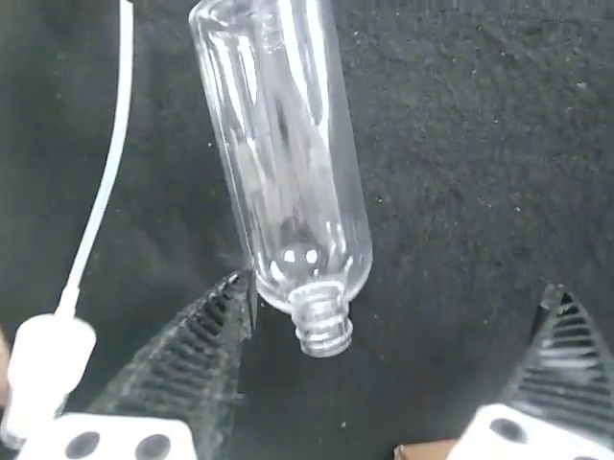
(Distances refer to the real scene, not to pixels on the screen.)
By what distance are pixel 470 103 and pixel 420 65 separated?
0.03 m

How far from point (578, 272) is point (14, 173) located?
223 mm

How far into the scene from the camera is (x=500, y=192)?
176mm

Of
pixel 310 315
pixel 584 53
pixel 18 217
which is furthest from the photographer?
pixel 584 53

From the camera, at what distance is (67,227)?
15.2 cm

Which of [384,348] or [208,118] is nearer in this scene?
[208,118]

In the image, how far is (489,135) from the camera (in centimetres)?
17.2

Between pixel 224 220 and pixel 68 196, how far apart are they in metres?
0.05

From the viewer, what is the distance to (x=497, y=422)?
0.08 m

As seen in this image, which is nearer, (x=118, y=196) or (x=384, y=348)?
(x=118, y=196)

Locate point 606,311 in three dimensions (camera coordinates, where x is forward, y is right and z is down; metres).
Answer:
(0.195, 0.136, 0.039)

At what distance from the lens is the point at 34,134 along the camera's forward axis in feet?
0.48

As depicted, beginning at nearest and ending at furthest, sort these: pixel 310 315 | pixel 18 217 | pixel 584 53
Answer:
pixel 310 315
pixel 18 217
pixel 584 53

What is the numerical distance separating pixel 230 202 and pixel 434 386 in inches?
4.58

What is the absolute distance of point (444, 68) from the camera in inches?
6.46

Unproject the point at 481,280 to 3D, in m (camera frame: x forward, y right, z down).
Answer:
(0.182, 0.075, 0.023)

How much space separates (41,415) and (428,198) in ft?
0.52

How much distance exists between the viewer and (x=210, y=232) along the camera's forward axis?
0.16 m

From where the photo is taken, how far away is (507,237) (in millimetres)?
180

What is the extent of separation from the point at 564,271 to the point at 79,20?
21.0cm

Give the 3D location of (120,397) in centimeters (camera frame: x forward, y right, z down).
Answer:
(9.1, -3.8, 3.6)

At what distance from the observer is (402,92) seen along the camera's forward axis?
163mm
